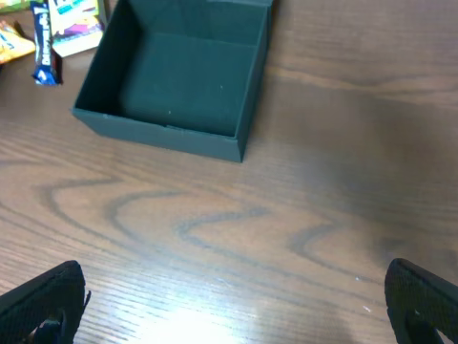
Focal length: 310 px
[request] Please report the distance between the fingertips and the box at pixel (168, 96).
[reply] About 377 mm
